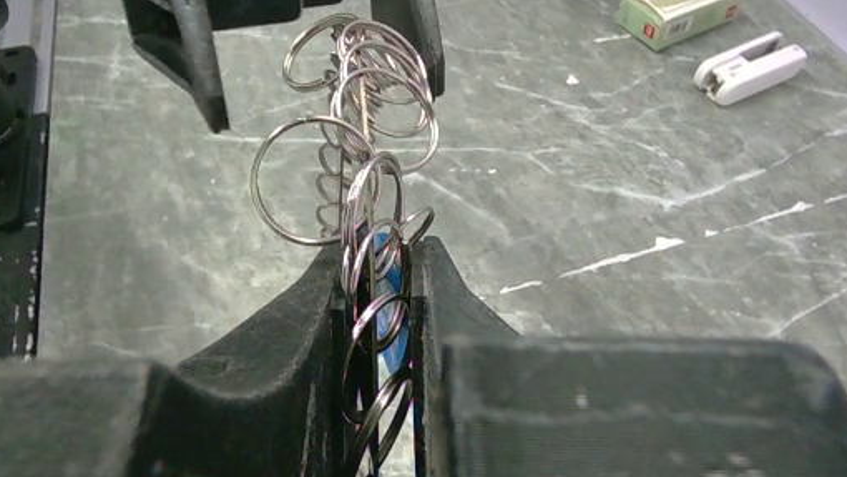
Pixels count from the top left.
the white stapler depth (from camera) = 56.3 centimeters.
gripper opening for the white stapler = 4.4 centimeters.
